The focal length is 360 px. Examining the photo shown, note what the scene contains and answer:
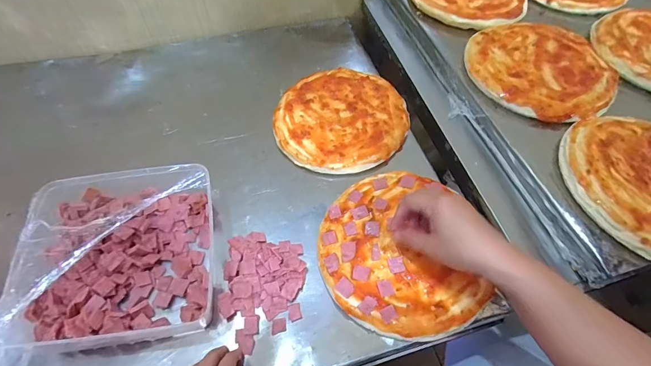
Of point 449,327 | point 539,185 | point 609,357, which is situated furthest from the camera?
point 539,185

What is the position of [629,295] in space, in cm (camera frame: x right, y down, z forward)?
(99.7, 36.9, 115.2)

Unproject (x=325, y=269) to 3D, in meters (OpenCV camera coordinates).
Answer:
(0.000, 0.103, 0.418)

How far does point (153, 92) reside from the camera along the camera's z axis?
663mm

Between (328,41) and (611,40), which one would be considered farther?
(328,41)

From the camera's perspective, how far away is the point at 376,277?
40.6 centimetres

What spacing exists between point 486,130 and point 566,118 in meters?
0.094

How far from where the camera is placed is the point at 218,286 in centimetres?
42.9

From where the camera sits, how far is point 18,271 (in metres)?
0.358

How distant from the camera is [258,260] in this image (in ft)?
1.403

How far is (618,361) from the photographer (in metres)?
0.273

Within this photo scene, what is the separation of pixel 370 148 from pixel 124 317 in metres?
0.360

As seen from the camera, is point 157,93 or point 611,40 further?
point 157,93

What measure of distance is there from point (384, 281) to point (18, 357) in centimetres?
37.6

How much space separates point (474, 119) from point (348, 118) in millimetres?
178

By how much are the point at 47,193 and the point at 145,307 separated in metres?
0.177

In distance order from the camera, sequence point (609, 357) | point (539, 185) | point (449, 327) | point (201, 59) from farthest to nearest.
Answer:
1. point (201, 59)
2. point (539, 185)
3. point (449, 327)
4. point (609, 357)

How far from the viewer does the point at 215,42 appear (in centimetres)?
69.9

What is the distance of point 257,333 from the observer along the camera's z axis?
1.289 feet

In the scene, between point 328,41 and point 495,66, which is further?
point 328,41

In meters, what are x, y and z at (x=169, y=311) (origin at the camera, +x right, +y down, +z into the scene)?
(-0.181, 0.149, 0.413)

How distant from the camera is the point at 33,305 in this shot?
36.6 cm

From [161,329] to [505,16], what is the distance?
0.660 meters
